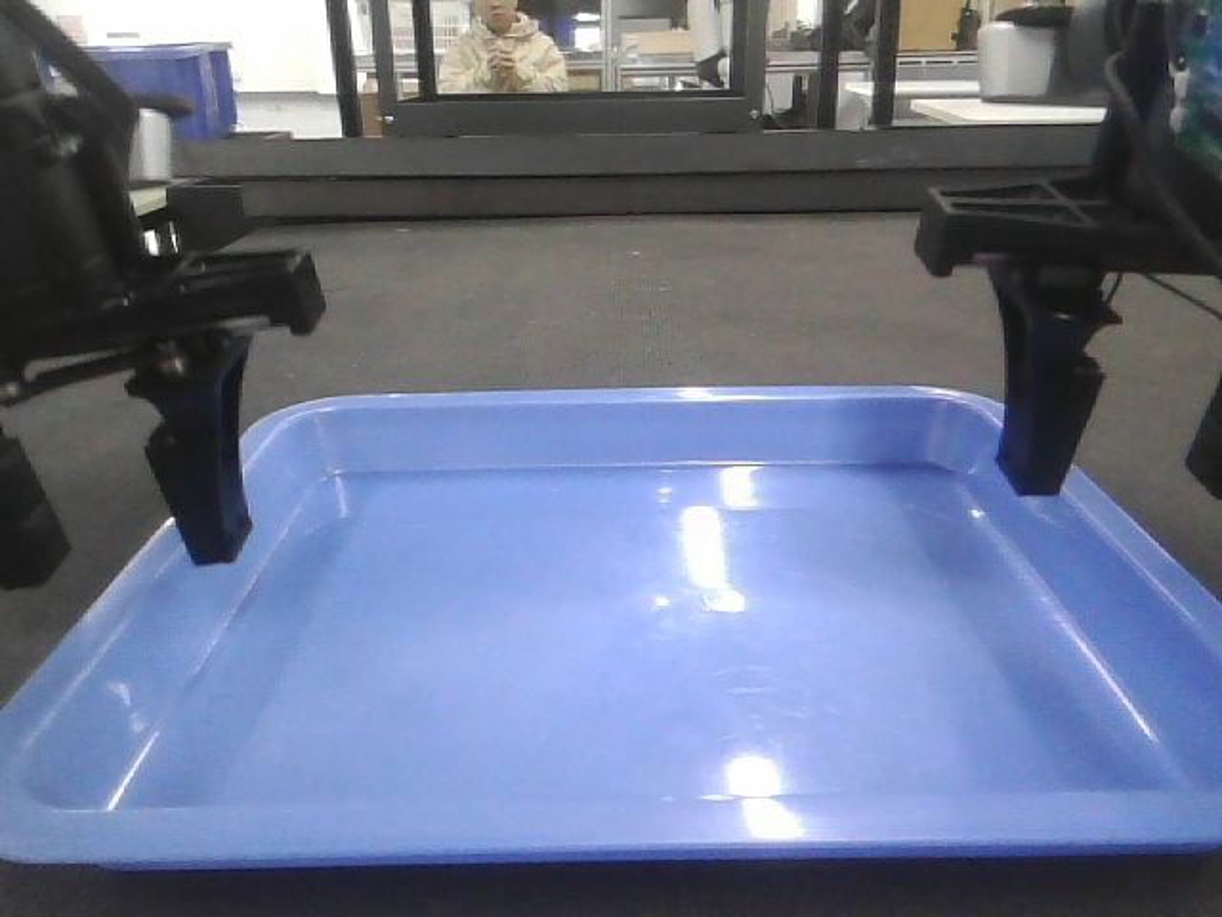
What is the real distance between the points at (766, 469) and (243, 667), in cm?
23.3
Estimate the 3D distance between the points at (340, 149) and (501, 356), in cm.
50.9
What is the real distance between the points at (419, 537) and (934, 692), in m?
0.199
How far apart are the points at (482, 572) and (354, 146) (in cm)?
75.9
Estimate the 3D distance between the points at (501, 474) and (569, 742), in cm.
17.9
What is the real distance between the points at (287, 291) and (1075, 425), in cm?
23.2
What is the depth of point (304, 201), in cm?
101.1
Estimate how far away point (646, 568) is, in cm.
35.2
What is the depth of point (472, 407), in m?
0.430
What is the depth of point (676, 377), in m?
0.549
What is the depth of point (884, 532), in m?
0.371
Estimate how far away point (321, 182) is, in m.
0.989
